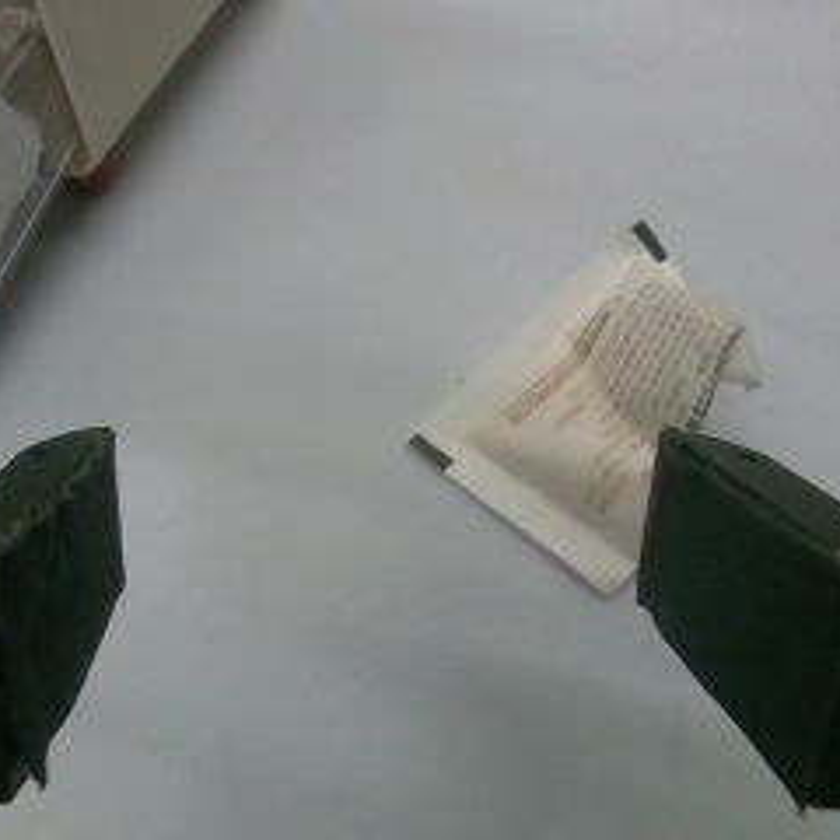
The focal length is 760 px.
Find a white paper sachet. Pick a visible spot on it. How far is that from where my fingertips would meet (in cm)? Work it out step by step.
Where the fingertips would meet: at (370, 464), depth ~ 11.2 cm
White paper sachet: at (607, 372), depth ~ 15.1 cm
Forward = object depth - fingertip depth = 15.1 - 11.2 = 3.9 cm
Right of the fingertips ~ 5.0 cm
Down from the fingertips ~ -1.6 cm
Total distance = sqrt(forward**2 + right**2 + down**2) = sqrt(3.9**2 + 5.0**2 + (-1.6)**2) = 6.5 cm
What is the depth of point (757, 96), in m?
0.219
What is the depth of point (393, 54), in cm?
24.5
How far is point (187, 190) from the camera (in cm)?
21.2
